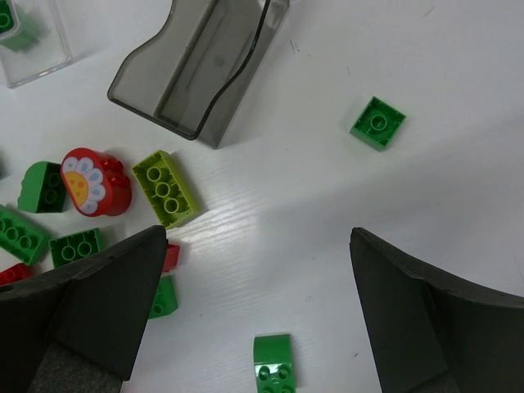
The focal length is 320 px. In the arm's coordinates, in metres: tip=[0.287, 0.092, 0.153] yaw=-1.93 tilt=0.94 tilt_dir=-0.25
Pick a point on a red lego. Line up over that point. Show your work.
Red lego: pixel (97, 183)
Going straight down, the gripper lands at: (287, 224)
Error right in the picture ≈ -0.160 m
Error up in the picture ≈ 0.035 m
Picture right, in the arm's axes = (cos(yaw), sin(yaw)) = (cos(-1.93), sin(-1.93)) = (-0.352, -0.936)
Picture up, in the arm's axes = (-sin(yaw), cos(yaw)) = (0.936, -0.352)
Move = error right × picture right + error up × picture up = -0.160 × (-0.352, -0.936) + 0.035 × (0.936, -0.352) = (0.089, 0.137) m
New position = tip + move = (0.287, 0.092) + (0.089, 0.137) = (0.376, 0.229) m
Length of the move = √(0.089² + 0.137²) = 0.163 m
Already lined up (within 0.02 m)? 0.163 ≥ 0.02, so no
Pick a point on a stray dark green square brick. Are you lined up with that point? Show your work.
Stray dark green square brick: pixel (381, 120)
Going straight down, the gripper lands at: (287, 224)
Error right in the picture ≈ 0.079 m
Error up in the picture ≈ 0.087 m
Picture right, in the arm's axes = (cos(yaw), sin(yaw)) = (cos(-1.93), sin(-1.93)) = (-0.352, -0.936)
Picture up, in the arm's axes = (-sin(yaw), cos(yaw)) = (0.936, -0.352)
Move = error right × picture right + error up × picture up = 0.079 × (-0.352, -0.936) + 0.087 × (0.936, -0.352) = (0.054, -0.105) m
New position = tip + move = (0.287, 0.092) + (0.054, -0.105) = (0.341, -0.013) m
Length of the move = √(0.054² + (-0.105)²) = 0.118 m
Lined up (within 0.02 m)? 0.118 ≥ 0.02, so no
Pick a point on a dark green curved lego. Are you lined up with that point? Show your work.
Dark green curved lego: pixel (42, 196)
Going straight down, the gripper lands at: (287, 224)
Error right in the picture ≈ -0.218 m
Error up in the picture ≈ 0.025 m
Picture right, in the arm's axes = (cos(yaw), sin(yaw)) = (cos(-1.93), sin(-1.93)) = (-0.352, -0.936)
Picture up, in the arm's axes = (-sin(yaw), cos(yaw)) = (0.936, -0.352)
Move = error right × picture right + error up × picture up = -0.218 × (-0.352, -0.936) + 0.025 × (0.936, -0.352) = (0.100, 0.195) m
New position = tip + move = (0.287, 0.092) + (0.100, 0.195) = (0.387, 0.287) m
Length of the move = √(0.100² + 0.195²) = 0.219 m
Lined up (within 0.02 m)? 0.219 ≥ 0.02, so no
